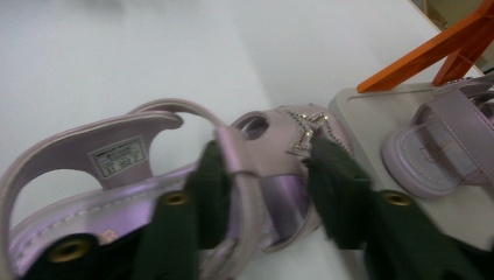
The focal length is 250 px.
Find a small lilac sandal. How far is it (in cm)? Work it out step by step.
Pixel: (438, 158)
Endpoints: (434, 95), (450, 191)
Size in pixels = √((450 − 434)² + (191 − 95)²) = 97 px
Real size ≈ 6.6 cm
Depth = focal length × real size / size in pixels = 250 × 6.6 / 97 = 17.0 cm
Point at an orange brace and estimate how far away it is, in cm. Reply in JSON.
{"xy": [461, 42], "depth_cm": 19.7}
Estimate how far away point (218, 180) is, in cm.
7.6
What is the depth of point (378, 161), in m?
0.180
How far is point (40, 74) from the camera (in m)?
0.154
